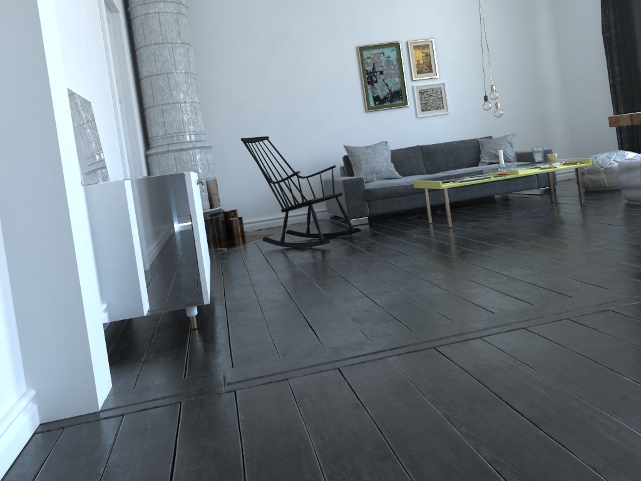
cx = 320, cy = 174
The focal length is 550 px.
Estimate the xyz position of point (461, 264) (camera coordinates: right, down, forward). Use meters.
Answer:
(0.80, 0.51, 3.14)

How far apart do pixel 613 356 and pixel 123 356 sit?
1833 mm

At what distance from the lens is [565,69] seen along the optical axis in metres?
7.22

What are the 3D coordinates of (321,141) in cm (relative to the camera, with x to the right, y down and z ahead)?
(1, -40, 667)

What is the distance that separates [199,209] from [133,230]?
0.60 m

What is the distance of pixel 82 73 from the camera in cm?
325

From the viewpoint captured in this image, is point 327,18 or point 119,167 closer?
point 119,167

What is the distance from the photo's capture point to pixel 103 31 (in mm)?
4187

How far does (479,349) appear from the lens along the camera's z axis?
1833mm

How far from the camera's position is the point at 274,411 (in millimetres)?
1585

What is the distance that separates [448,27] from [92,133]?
5.11m

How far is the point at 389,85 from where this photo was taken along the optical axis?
6.84m

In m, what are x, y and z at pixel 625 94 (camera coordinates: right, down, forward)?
(3.36, -0.89, 6.07)

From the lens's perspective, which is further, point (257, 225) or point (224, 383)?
point (257, 225)

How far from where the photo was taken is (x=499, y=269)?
9.50 feet

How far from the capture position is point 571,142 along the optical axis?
731 cm

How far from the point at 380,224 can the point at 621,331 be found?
11.9ft

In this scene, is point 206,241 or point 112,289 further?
point 206,241

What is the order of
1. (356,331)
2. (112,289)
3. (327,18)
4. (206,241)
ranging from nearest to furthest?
(356,331) < (112,289) < (206,241) < (327,18)

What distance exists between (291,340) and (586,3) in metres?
6.21

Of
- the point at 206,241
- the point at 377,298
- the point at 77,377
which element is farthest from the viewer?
the point at 206,241

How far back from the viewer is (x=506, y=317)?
6.87ft

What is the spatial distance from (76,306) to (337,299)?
4.41ft
